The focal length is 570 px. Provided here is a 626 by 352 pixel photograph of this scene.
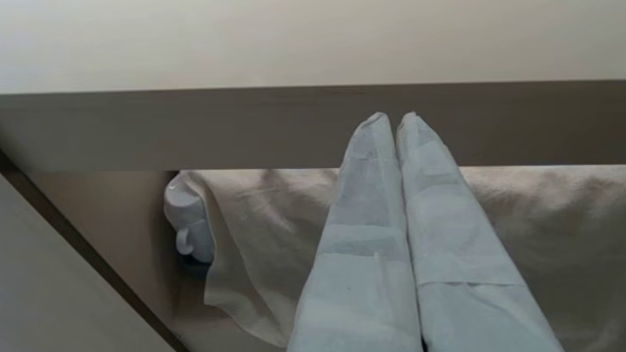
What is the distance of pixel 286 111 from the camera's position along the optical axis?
1.275 feet

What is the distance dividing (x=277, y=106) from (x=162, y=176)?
0.404 meters

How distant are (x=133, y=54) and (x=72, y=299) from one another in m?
0.404

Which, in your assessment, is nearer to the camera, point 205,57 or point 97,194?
point 205,57

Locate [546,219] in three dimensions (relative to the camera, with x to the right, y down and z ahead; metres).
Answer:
(0.283, 0.052, 0.667)

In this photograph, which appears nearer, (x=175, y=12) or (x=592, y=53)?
(x=592, y=53)

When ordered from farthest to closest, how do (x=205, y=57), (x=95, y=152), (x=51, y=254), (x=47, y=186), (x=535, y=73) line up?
(x=51, y=254) > (x=47, y=186) > (x=95, y=152) > (x=205, y=57) > (x=535, y=73)

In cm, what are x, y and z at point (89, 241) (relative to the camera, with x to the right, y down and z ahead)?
(-23.2, 6.8, 60.1)

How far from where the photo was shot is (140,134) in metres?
0.427

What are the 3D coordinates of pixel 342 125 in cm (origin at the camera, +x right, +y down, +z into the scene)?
(2.1, -3.5, 39.4)

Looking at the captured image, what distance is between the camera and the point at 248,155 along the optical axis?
0.438 m

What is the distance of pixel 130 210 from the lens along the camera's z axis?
0.669 m

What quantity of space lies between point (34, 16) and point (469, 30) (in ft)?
1.098

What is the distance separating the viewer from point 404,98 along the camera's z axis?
366 mm

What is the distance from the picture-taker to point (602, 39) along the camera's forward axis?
36.0 centimetres

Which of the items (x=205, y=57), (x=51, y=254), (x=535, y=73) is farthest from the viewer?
(x=51, y=254)

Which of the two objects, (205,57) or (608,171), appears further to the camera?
(608,171)

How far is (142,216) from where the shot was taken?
2.291 ft

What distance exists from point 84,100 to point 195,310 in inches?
19.01

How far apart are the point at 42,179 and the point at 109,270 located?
6.29 inches

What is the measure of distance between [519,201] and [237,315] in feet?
1.350

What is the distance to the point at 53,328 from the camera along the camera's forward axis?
0.786 meters

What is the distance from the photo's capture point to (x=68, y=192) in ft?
1.821
